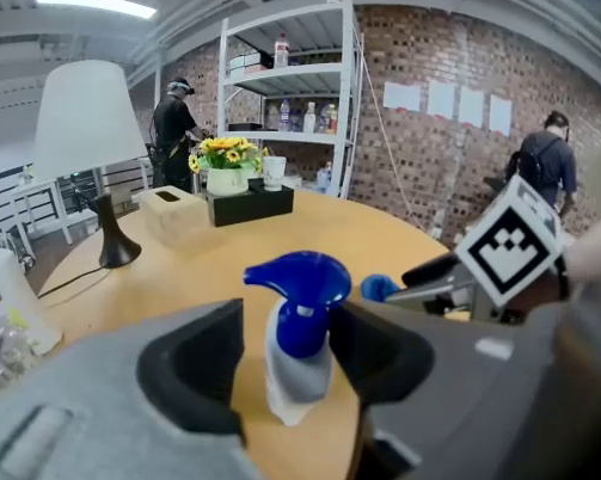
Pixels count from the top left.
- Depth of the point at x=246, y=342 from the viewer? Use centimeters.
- Looks like 20.8 cm.
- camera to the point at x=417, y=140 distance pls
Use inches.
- Close to 46.7 in.
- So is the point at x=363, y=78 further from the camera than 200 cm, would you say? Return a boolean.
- false
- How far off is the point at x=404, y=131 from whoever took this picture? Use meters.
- Roughly 1.194 m.
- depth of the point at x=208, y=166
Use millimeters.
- The depth is 433 mm.
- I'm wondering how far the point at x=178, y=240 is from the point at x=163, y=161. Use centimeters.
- Best guess: 150.5 cm.
